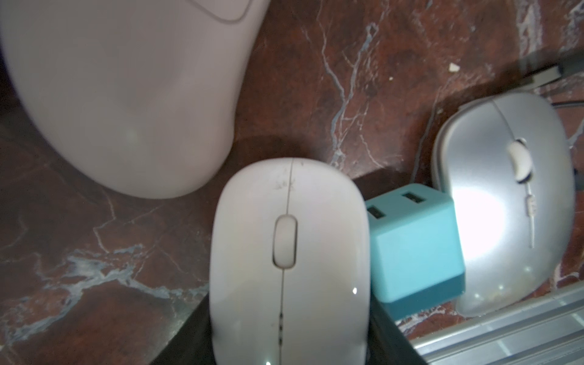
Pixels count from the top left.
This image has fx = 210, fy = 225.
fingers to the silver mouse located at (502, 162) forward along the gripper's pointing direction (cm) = 1.6
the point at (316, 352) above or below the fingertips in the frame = below
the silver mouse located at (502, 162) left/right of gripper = right
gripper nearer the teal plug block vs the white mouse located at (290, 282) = white mouse
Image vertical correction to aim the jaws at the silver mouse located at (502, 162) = up
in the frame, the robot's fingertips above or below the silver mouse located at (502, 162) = below
